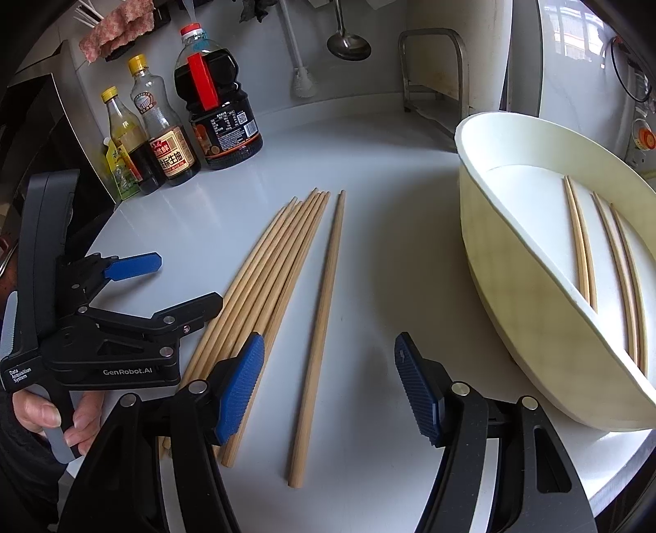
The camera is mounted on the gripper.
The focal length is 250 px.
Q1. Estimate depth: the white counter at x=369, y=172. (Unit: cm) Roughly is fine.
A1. 26 centimetres

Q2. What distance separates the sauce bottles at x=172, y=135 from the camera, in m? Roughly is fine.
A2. 0.30 metres

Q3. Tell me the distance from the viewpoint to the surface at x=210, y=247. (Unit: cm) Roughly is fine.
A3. 23 centimetres

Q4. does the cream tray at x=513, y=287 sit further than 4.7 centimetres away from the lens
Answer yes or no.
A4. yes

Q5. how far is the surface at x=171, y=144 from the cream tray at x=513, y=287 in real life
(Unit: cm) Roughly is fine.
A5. 46 centimetres

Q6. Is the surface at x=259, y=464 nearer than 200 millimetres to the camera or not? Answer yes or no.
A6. yes

